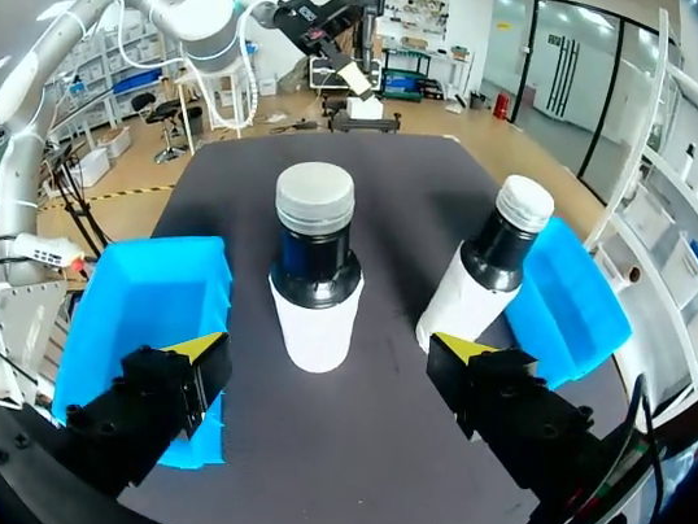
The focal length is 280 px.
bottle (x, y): <315, 276>
